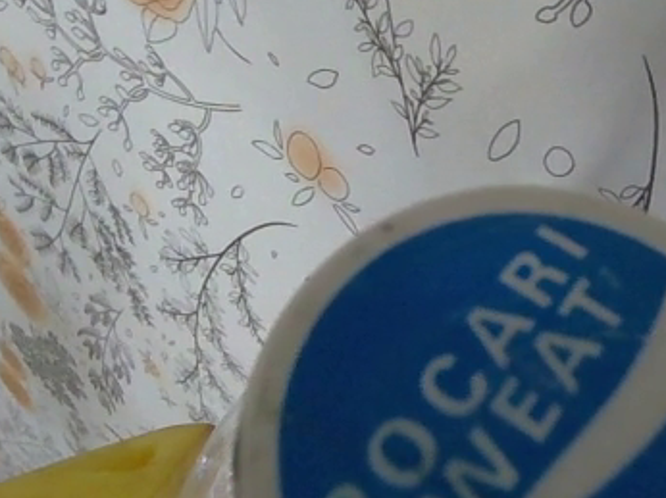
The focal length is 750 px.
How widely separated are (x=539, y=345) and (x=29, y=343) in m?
0.421

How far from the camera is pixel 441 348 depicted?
62mm

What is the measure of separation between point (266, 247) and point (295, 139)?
0.145 ft

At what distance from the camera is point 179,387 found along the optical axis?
1.042 feet

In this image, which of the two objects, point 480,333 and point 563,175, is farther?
point 563,175

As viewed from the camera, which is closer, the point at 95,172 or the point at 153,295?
the point at 95,172

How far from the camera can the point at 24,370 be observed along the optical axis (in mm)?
480

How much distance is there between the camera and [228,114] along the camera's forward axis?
19.2 centimetres

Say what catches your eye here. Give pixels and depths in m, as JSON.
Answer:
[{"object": "blue-and-white cap", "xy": [547, 425], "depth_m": 0.058}]

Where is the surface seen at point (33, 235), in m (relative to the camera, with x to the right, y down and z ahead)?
(-0.126, -0.007, 0.343)

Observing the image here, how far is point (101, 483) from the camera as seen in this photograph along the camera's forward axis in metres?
0.081

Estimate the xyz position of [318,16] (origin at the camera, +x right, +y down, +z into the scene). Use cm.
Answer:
(-0.3, -4.7, 15.1)

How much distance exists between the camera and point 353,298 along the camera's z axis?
0.065 meters

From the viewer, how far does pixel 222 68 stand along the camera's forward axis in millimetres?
183

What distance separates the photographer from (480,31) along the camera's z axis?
125mm

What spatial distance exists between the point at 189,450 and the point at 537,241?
4.6 cm

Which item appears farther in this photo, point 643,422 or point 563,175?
point 563,175

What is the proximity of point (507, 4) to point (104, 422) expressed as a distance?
0.359 m
